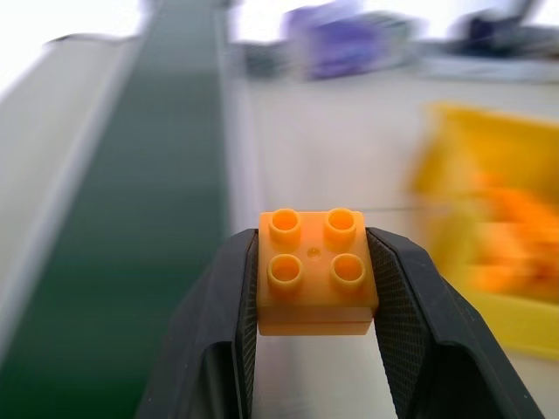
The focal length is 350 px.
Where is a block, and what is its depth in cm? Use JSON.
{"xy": [317, 273], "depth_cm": 9.2}
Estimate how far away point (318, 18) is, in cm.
45.8
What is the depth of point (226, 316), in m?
0.06
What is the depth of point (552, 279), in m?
0.20
